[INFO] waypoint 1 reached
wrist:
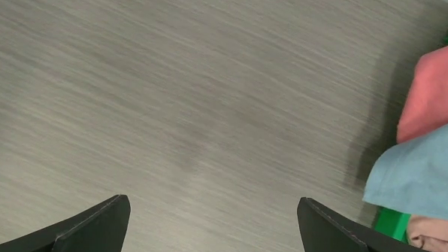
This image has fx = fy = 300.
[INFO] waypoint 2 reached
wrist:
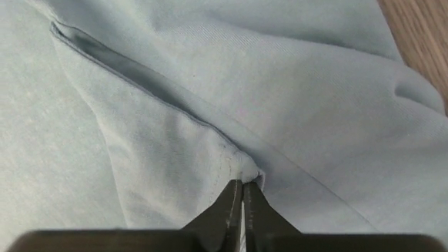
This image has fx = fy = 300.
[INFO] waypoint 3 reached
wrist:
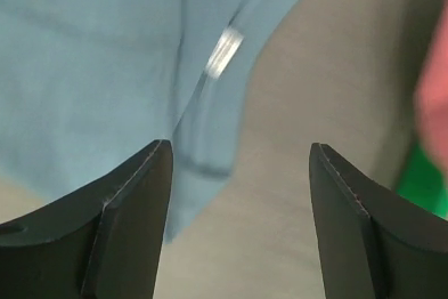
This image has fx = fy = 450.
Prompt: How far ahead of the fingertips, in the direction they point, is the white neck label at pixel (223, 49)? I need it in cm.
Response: Still 12.7cm.

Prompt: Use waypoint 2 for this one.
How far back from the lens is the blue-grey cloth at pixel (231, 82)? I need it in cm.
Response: The blue-grey cloth at pixel (231, 82) sits about 13.6cm away.

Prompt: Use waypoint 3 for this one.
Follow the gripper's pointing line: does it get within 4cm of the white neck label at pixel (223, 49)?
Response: no

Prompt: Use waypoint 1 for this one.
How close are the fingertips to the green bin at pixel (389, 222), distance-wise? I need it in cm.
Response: approx 32.1cm

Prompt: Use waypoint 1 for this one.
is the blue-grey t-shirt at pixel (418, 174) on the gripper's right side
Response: yes

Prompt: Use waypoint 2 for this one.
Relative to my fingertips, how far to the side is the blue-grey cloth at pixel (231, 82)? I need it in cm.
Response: 0.4cm left.

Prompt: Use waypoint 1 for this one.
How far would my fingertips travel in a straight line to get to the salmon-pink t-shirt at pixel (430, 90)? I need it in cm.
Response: Distance is 31.5cm.

